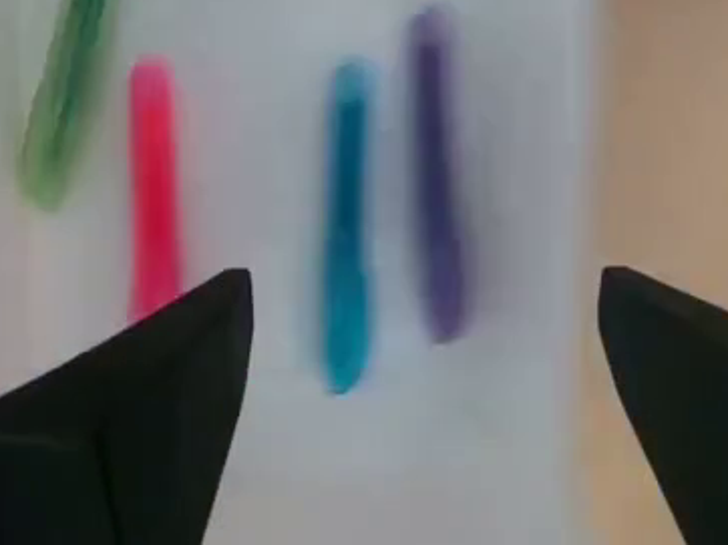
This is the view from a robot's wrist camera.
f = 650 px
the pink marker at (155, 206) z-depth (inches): 7
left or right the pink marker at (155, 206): left
